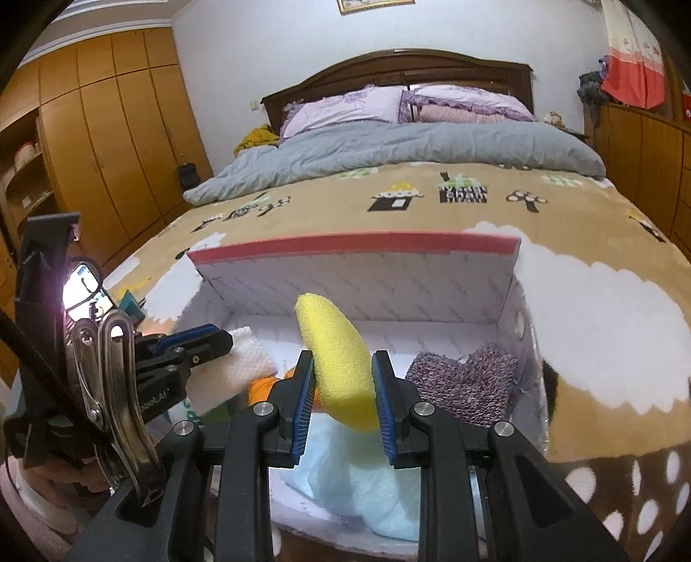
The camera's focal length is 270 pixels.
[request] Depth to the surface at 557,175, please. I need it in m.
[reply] Somewhere near 0.518 meters.
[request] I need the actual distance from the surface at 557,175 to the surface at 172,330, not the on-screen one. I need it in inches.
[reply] The distance is about 35.2 inches.
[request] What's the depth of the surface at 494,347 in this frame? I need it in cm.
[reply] Depth: 14.3 centimeters.
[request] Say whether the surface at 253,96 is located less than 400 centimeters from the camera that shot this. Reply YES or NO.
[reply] YES
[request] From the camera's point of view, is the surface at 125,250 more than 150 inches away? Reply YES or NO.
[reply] NO
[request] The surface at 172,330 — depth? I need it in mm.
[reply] Estimated at 212 millimeters.
